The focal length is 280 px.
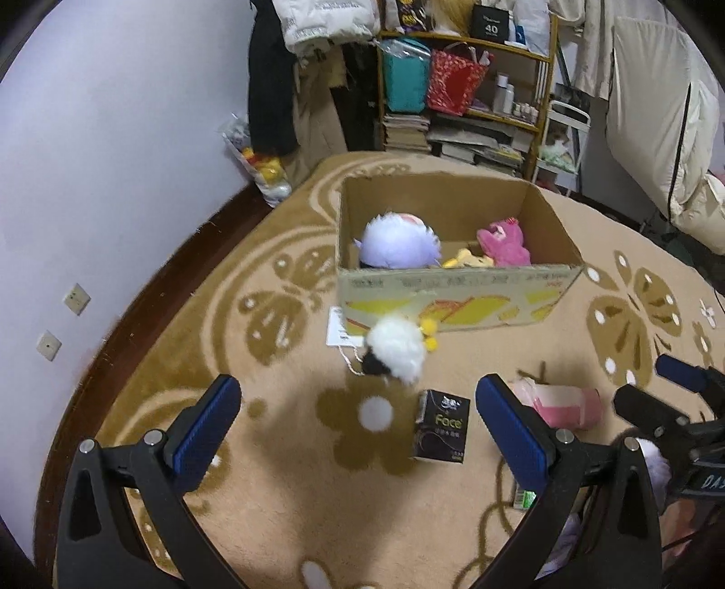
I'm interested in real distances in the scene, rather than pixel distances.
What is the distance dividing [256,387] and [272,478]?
0.099 metres

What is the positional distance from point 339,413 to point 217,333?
0.184 metres

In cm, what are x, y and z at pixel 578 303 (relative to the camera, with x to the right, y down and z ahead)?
(31.0, 1.1, 30.4)

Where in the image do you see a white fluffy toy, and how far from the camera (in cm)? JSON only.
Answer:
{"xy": [397, 351], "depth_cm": 24.4}

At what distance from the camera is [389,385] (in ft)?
0.871

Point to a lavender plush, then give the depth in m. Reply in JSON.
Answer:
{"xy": [399, 243], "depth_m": 0.242}

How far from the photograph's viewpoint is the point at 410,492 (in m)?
0.198

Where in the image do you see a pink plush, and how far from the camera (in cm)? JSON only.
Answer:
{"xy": [503, 240], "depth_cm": 30.8}

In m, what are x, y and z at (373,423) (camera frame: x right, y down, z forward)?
(0.014, 0.119, 0.242)

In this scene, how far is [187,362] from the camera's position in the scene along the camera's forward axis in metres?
0.291

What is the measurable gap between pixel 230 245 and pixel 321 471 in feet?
3.786

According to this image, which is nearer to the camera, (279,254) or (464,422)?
(464,422)

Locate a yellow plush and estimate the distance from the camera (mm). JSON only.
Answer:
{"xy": [467, 259], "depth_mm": 302}

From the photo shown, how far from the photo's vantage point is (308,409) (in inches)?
9.82

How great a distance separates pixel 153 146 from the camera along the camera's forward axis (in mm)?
692

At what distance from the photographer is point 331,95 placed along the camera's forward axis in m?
0.914

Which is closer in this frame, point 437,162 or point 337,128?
point 437,162

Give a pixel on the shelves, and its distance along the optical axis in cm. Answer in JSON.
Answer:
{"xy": [515, 121], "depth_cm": 83.4}

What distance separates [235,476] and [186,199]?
3.582 ft

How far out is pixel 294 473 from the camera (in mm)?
210

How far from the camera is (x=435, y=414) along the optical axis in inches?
8.73

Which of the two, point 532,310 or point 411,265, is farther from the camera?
point 532,310

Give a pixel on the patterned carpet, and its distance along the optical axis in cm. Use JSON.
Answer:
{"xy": [281, 408], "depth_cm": 25.0}
